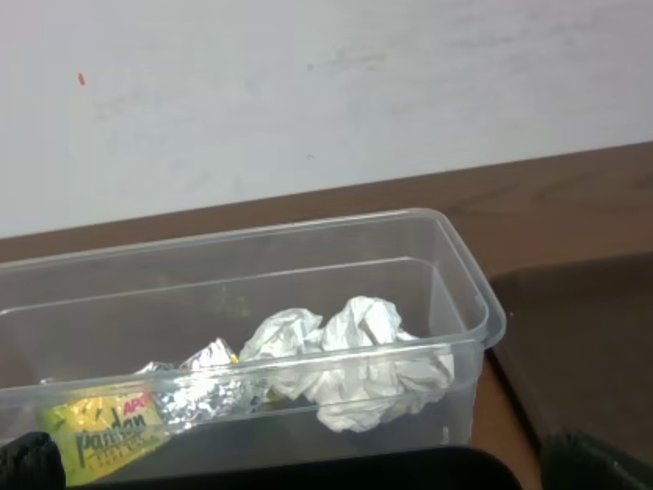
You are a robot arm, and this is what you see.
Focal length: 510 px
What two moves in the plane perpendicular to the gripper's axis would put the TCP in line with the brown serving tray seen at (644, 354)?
22.0 cm to the right, 11.3 cm down
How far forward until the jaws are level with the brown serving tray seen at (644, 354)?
19.6 cm
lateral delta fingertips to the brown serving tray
22.0 cm to the right
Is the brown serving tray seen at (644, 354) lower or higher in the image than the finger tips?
higher
